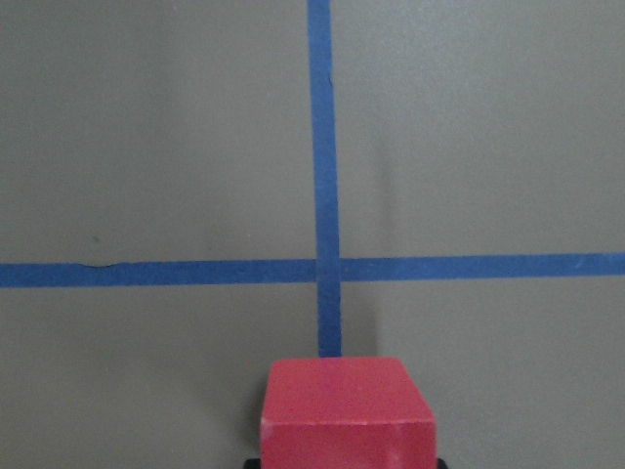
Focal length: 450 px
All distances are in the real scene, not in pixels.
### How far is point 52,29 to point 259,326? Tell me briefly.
The distance is about 6.1 in.

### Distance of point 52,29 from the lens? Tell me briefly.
Roughly 7.6 in from the viewpoint.

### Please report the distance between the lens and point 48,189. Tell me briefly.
I'd say 7.5 in.

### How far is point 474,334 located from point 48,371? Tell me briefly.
About 7.1 in, straight-line.

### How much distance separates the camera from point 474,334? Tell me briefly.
7.7 in.

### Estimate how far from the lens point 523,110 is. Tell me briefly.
7.9 in or so.

